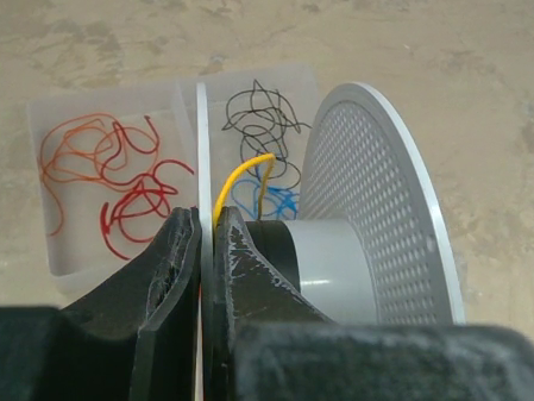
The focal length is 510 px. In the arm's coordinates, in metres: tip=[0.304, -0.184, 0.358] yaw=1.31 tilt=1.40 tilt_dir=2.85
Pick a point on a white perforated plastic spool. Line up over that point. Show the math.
White perforated plastic spool: pixel (368, 187)
Spot straight below the gripper: (147, 373)
Gap right in the picture ≈ 0.060 m
Gap up in the picture ≈ 0.024 m
Picture right, in the arm's axes = (cos(yaw), sin(yaw)) = (cos(1.31), sin(1.31)) = (0.258, 0.966)
Picture up, in the arm's axes = (-sin(yaw), cos(yaw)) = (-0.966, 0.258)
Move = gap right × picture right + gap up × picture up = 0.060 × (0.258, 0.966) + 0.024 × (-0.966, 0.258) = (-0.008, 0.064) m
Target = tip + move = (0.304, -0.184) + (-0.008, 0.064) = (0.296, -0.120) m
Distance to move = √((-0.008)² + 0.064²) = 0.064 m
Already lined up (within 0.02 m)? 0.064 ≥ 0.02, so no
